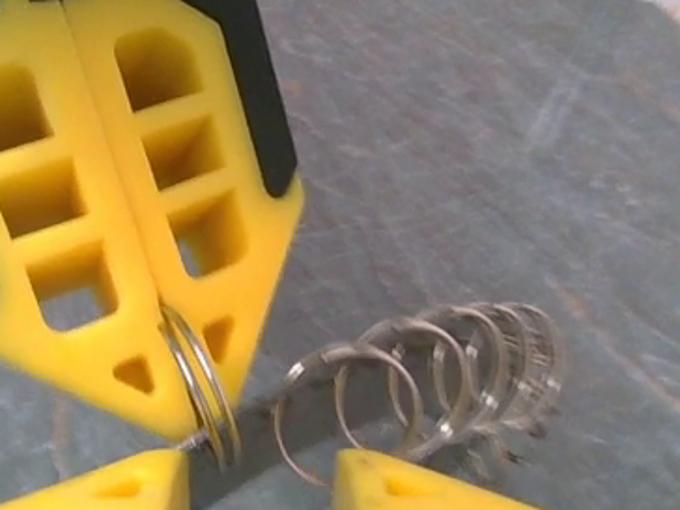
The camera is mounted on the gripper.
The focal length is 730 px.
the spot at (454, 96)-the spot at (488, 195) closer to camera: The spot at (488, 195).
the spot at (141, 350)-the spot at (510, 217) closer to camera: The spot at (141, 350).
the spot at (654, 385)-the spot at (529, 219) closer to camera: The spot at (654, 385).
the spot at (4, 81) depth from viewpoint: 0.086 m.
estimated 3D distance, the spot at (454, 96) to the spot at (4, 81): 0.500 m.
